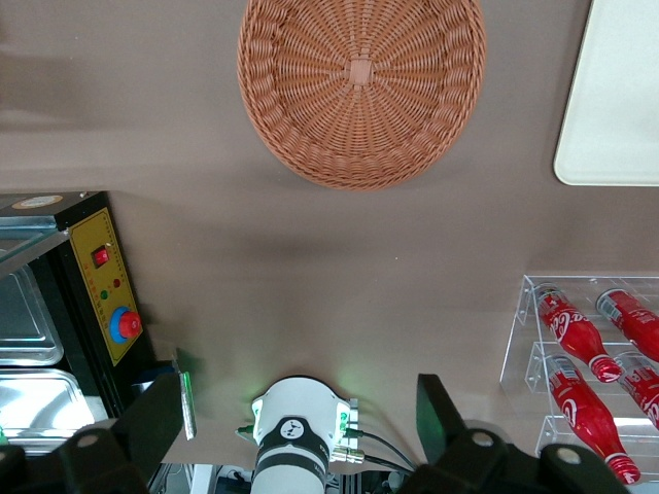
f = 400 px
The camera sees the spot at 177,147 at a depth of 58 centimeters.
Between the red button at 129,324 and the spot at 540,109, the one that comes first in depth is the spot at 540,109.
Of the spot at 59,131 and the spot at 640,66, the one nearer the lens is the spot at 640,66.
The camera is separated from the spot at 9,165 by 60 centimeters.
From the lens, the spot at 386,153 is about 55 centimeters away.
The depth of the spot at 348,223 is 61 centimeters.
